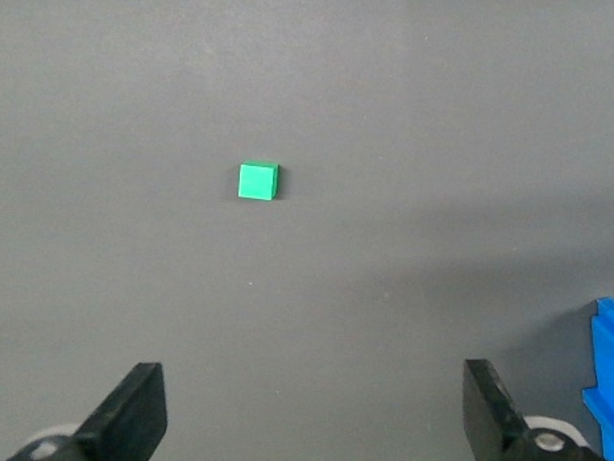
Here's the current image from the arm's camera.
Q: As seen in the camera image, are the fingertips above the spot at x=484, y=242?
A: no
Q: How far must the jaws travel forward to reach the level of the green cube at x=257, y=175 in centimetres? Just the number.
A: 40.6
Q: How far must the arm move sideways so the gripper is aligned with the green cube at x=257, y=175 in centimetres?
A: 9.0 left
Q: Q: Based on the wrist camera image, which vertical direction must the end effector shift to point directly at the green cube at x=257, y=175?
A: up
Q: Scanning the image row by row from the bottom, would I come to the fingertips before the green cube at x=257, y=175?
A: yes
